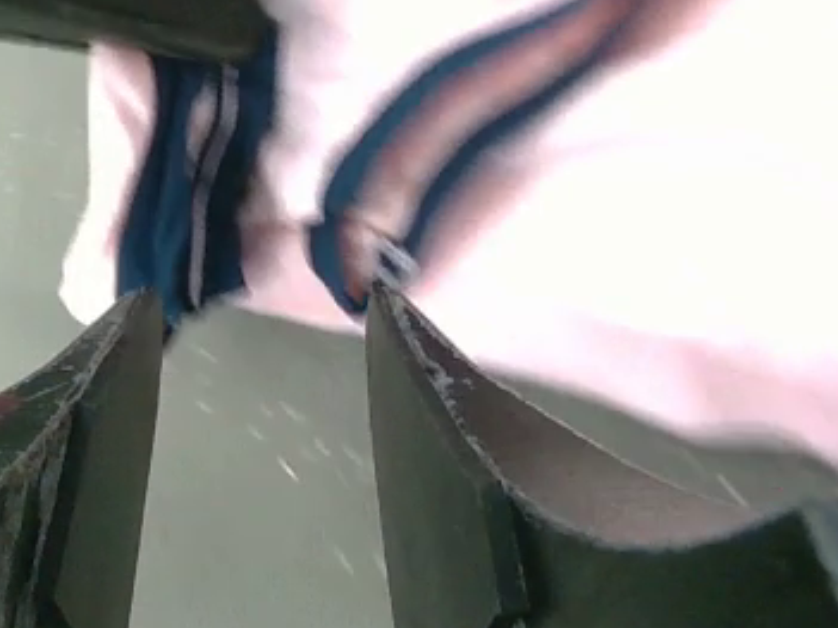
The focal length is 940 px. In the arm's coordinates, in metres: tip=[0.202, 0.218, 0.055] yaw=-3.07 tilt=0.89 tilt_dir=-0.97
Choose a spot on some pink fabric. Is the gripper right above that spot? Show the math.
Pink fabric: at (777, 235)
Spot straight below the gripper: (371, 270)
Offset right in the picture ≈ 0.069 m
Offset up in the picture ≈ 0.014 m
Picture right, in the arm's axes = (cos(yaw), sin(yaw)) = (cos(-3.07), sin(-3.07)) = (-0.997, -0.072)
Picture up, in the arm's axes = (-sin(yaw), cos(yaw)) = (0.072, -0.997)
Move = offset right * picture right + offset up * picture up = 0.069 * (-0.997, -0.072) + 0.014 * (0.072, -0.997) = (-0.068, -0.019) m
Goal = tip + move = (0.202, 0.218) + (-0.068, -0.019) = (0.134, 0.199) m
Length of the move = sqrt((-0.068)^2 + (-0.019)^2) = 0.071 m
Lined up (within 0.02 m)? 0.071 >= 0.02, so no
